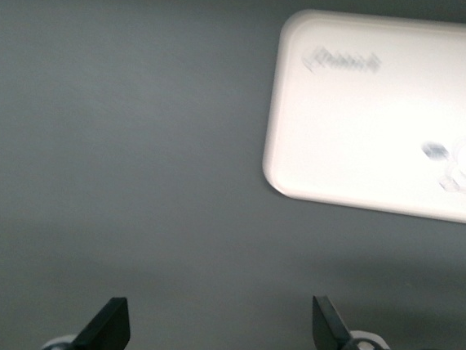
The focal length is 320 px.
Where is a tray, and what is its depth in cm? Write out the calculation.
Location: (370, 120)
Endpoints: (379, 209), (397, 19)
Size in pixels = √((397 - 379)² + (209 - 19)²) = 191 px
Physical size ≈ 23.1 cm
Distance from the camera = focal length × physical size / size in pixels = 320 × 23.1 / 191 = 38.7 cm
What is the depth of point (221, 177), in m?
0.417
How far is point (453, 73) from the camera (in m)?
0.378
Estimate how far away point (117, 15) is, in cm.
41.3
